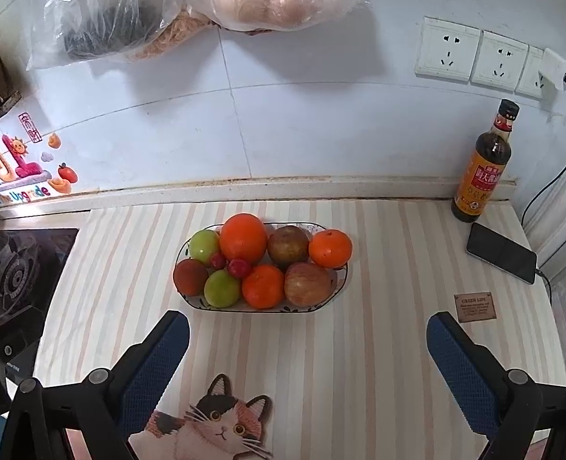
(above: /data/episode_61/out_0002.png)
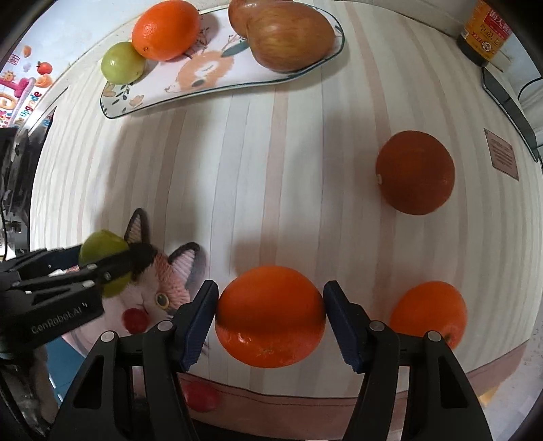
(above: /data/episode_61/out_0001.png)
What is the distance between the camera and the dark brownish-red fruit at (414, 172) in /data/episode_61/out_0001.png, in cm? 9.0 cm
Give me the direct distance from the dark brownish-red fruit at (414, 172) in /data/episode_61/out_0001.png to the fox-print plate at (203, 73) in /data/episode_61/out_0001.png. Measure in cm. 19.7 cm
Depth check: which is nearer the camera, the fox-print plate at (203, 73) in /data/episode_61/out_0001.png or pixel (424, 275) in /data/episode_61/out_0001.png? pixel (424, 275) in /data/episode_61/out_0001.png
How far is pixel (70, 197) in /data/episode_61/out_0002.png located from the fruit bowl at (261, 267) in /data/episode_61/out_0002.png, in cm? 56.8 cm
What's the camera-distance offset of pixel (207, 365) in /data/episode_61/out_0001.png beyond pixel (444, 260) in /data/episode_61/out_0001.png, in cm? 2.6 cm
